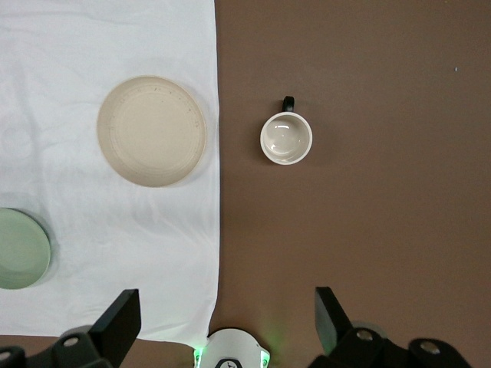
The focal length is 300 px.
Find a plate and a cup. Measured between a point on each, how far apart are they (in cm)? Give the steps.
Plate: at (150, 122), depth ≈ 61.0 cm
Cup: at (287, 132), depth ≈ 60.9 cm
Gap in the image plane ≈ 28.2 cm
Depth gap = 61.0 - 60.9 = 0.1 cm
Straight-line distance = √(gap in the image plane² + depth gap²) = √(28.2² + 0.1²) = 28.2 cm
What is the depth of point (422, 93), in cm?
59.5
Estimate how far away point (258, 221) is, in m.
0.659
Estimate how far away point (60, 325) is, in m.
0.723
